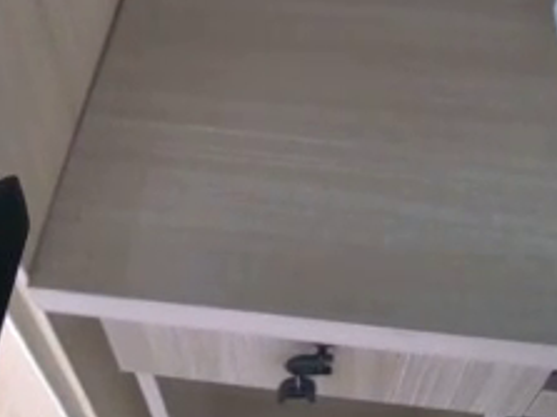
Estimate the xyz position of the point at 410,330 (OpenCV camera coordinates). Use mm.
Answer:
(70, 66, 441)

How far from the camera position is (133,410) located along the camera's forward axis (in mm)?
710

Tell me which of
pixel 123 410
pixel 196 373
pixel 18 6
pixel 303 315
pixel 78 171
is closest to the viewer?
pixel 18 6

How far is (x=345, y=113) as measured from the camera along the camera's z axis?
53.1 cm

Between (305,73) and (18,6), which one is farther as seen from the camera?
(305,73)

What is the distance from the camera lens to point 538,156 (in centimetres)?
51.2

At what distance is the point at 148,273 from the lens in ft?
1.502

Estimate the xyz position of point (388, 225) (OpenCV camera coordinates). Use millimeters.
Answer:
(63, 11, 480)

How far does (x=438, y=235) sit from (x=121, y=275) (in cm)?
18.1

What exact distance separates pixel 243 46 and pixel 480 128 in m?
0.167

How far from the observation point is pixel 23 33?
419 mm

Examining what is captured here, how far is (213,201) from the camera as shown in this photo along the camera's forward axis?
0.488m

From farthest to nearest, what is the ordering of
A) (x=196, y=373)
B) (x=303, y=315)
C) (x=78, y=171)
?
(x=196, y=373)
(x=78, y=171)
(x=303, y=315)

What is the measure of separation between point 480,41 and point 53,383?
14.46 inches

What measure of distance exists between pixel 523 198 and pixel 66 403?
0.331m

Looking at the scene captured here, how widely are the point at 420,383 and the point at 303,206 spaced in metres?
0.143

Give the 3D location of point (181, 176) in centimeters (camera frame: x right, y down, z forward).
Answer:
(-5.9, -1.9, 49.8)

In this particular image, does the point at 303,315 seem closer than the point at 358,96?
Yes

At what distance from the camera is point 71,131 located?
1.657ft

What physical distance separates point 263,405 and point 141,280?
1.934ft

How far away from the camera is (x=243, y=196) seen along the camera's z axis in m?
0.491

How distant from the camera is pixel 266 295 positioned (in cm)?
45.2

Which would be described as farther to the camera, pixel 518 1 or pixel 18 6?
pixel 518 1
